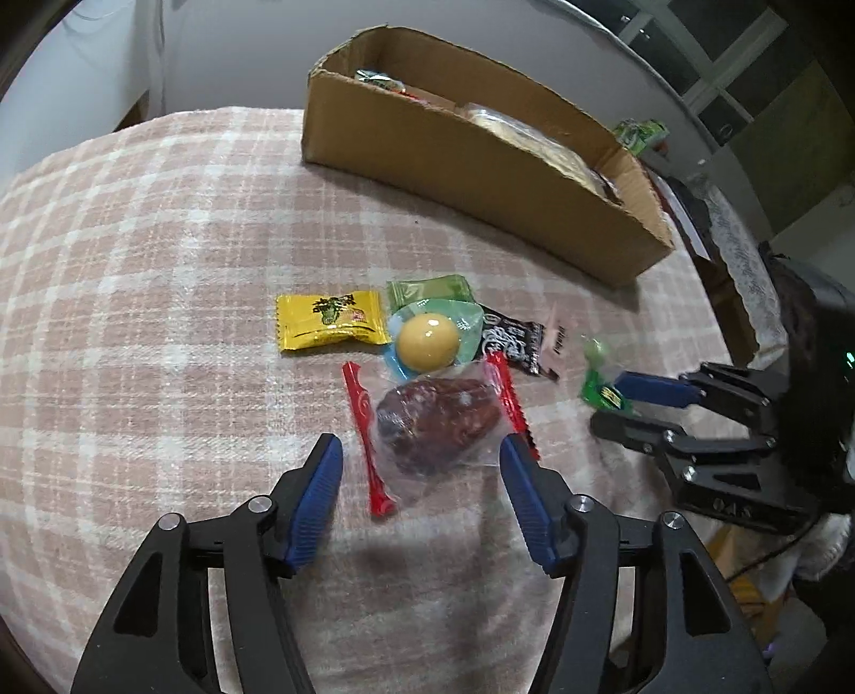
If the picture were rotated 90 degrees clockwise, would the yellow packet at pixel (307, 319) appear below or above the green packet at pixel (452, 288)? above
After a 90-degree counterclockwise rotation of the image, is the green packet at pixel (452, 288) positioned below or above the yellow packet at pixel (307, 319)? above
